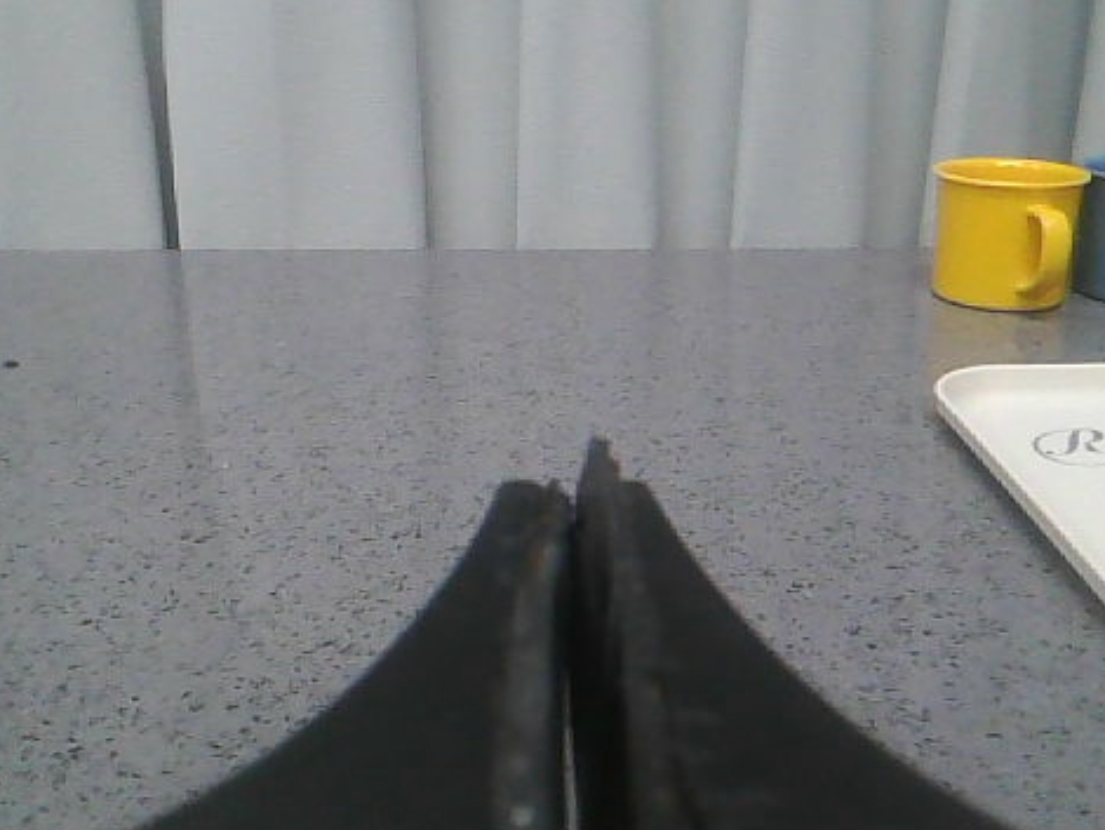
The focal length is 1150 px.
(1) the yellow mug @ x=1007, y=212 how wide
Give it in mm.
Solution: roughly 68mm
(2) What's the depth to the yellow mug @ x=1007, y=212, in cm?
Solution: roughly 56.8cm
